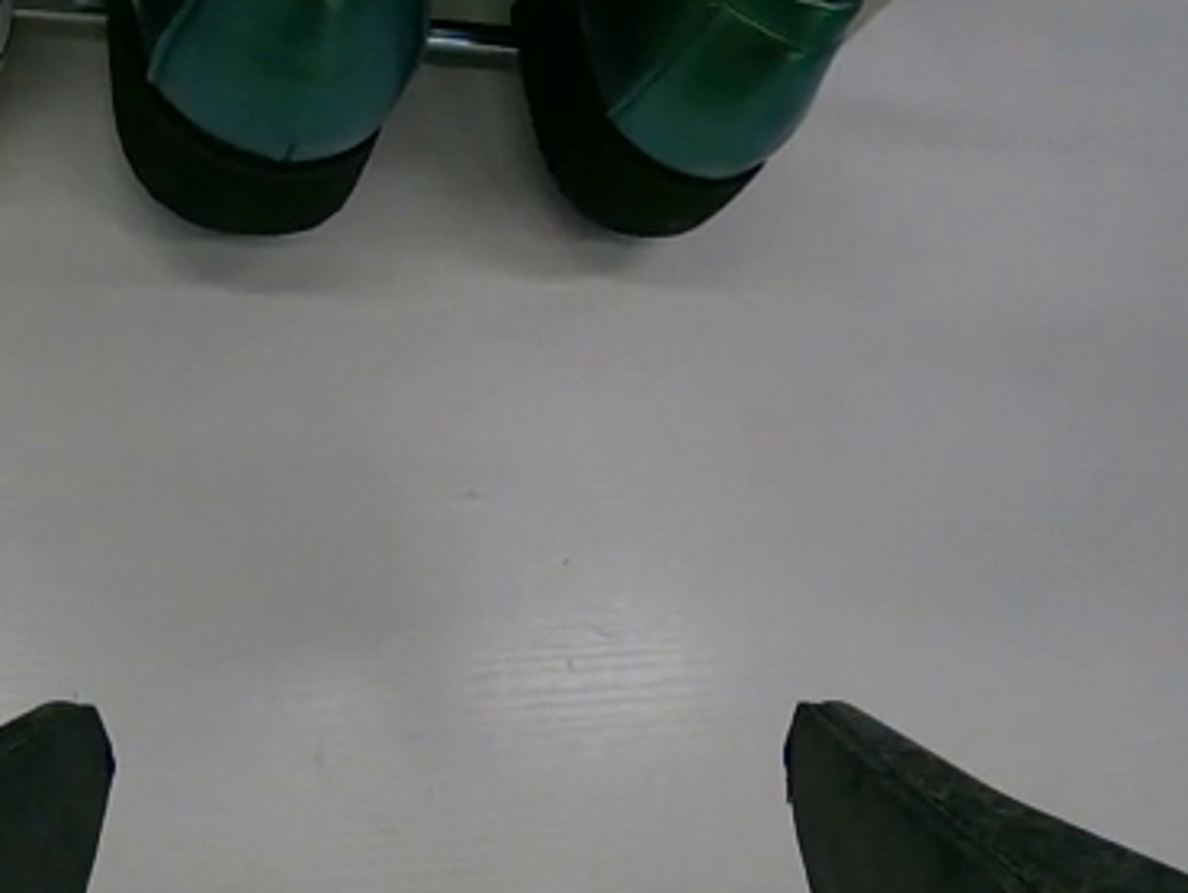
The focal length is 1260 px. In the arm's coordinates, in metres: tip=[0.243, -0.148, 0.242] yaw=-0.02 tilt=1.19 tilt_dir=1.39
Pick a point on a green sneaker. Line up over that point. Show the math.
Green sneaker: at (688, 8)
Where the gripper would land: (174, 848)
Offset right in the picture ≈ 0.110 m
Offset up in the picture ≈ 0.226 m
Picture right, in the arm's axes = (cos(yaw), sin(yaw)) = (cos(-0.02), sin(-0.02)) = (1.000, -0.020)
Picture up, in the arm's axes = (-sin(yaw), cos(yaw)) = (0.020, 1.000)
Move = offset right × picture right + offset up × picture up = 0.110 × (1.000, -0.020) + 0.226 × (0.020, 1.000) = (0.115, 0.224) m
Target = tip + move = (0.243, -0.148) + (0.115, 0.224) = (0.358, 0.076) m
Distance to move = √(0.115² + 0.224²) = 0.252 m
Already lined up (within 0.02 m)? 0.252 ≥ 0.02, so no
